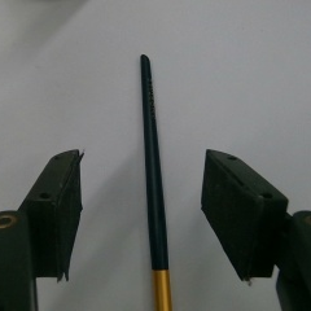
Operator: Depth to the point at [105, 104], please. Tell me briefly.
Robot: Close to 15.0 cm.
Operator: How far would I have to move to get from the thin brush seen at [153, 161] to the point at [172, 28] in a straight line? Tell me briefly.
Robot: I'd say 8.1 cm.
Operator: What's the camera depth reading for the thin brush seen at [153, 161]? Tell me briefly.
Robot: About 13.9 cm from the camera.
